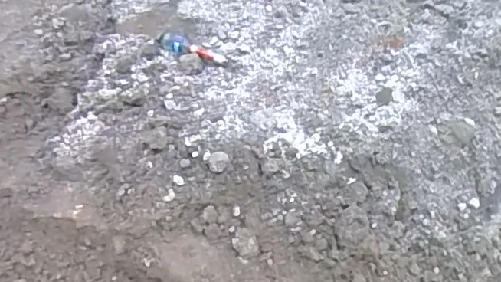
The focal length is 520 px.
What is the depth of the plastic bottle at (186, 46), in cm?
150.7
